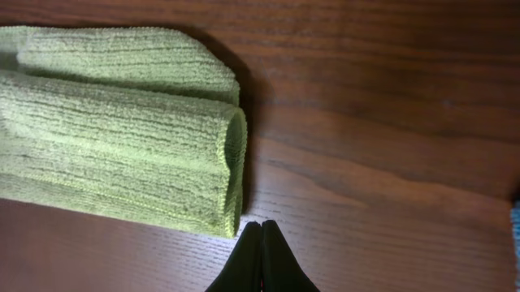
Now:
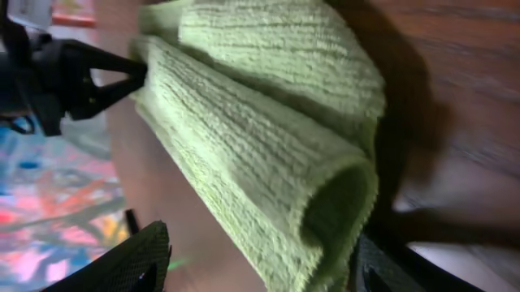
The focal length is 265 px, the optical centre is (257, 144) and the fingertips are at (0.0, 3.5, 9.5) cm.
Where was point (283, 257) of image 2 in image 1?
[203, 194]
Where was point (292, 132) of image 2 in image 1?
[201, 102]
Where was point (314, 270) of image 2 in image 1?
[227, 186]
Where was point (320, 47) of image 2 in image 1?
[198, 60]
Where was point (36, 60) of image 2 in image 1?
out of view
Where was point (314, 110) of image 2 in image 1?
[202, 95]
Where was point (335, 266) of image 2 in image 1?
[236, 182]
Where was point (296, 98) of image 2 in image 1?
[187, 91]
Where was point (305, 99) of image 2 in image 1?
[194, 90]
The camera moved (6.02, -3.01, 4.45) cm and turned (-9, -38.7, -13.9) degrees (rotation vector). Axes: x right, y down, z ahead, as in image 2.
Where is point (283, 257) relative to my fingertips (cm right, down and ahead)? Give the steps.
Same point in image 1: (203, 194)
Lens distortion: small
With the camera's turn undone = (203, 194) rotated by (9, 38.7, 13.9) degrees = (384, 161)
Shift in x = 384 - 283 = 101 px
Pixels from centre = 384 - 257 = 127 px
Depth = (focal length * move right - pixels from centre * move ahead) / shift = (265 * 6.02 - 127 * 4.45) / 101 = (1595.3 - 565.15) / 101 = 1030.15 / 101 = 10.2 cm
Right of the camera = (x - centre x) * depth / focal length = (283 - 257) * 10.2 / 265 = 1.0 cm
Down from the camera = (y - centre y) * depth / focal length = (257 - 144) * 10.2 / 265 = 4.3 cm
Offset = (right, down, depth) - fingertips = (1.0, 4.3, 10.2) - (0.0, 3.5, 9.5) = (1.0, 0.8, 0.7) cm
Would the fingertips close on that exact spot? maybe
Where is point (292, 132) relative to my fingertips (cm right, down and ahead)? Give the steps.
Same point in image 1: (201, 102)
Lens distortion: small
With the camera's turn undone = (201, 102) rotated by (9, 38.7, 13.9) degrees = (412, 60)
Shift in x = 412 - 292 = 120 px
Pixels from centre = 412 - 257 = 155 px
Depth = (focal length * move right - pixels from centre * move ahead) / shift = (265 * 6.02 - 155 * 4.45) / 120 = (1595.3 - 689.75) / 120 = 905.55 / 120 = 7.5 cm
Right of the camera = (x - centre x) * depth / focal length = (292 - 257) * 7.5 / 265 = 1.0 cm
Down from the camera = (y - centre y) * depth / focal length = (132 - 144) * 7.5 / 265 = -0.3 cm
Offset = (right, down, depth) - fingertips = (1.0, -0.3, 7.5) - (0.0, 3.5, 9.5) = (1.0, -3.8, -2.0) cm
Would the fingertips close on that exact spot? no
